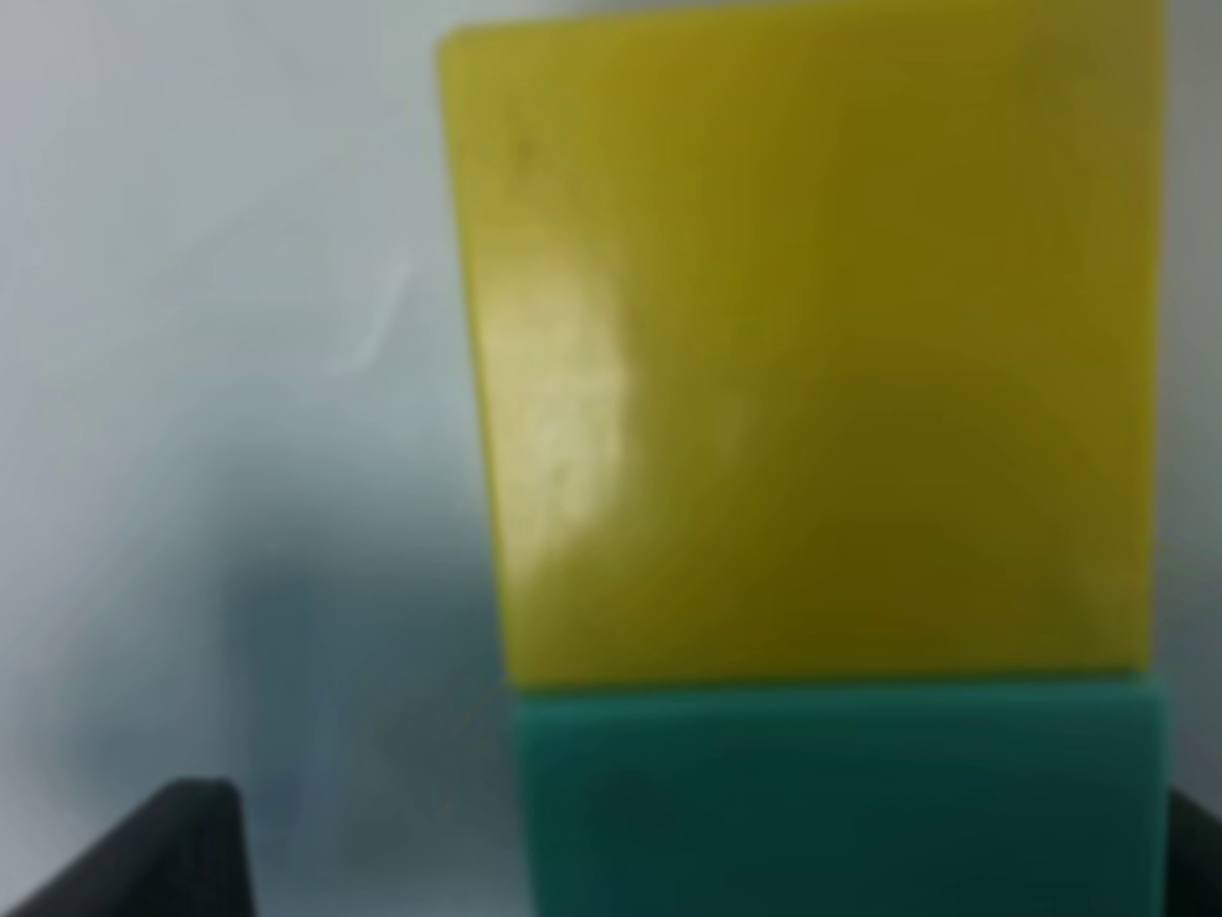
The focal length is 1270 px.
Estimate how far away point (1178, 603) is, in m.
0.11
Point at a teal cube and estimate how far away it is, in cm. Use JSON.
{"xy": [841, 854], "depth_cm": 8.9}
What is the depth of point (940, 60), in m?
0.08
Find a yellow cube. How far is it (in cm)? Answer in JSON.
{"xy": [798, 355], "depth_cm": 8.4}
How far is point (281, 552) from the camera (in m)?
0.12
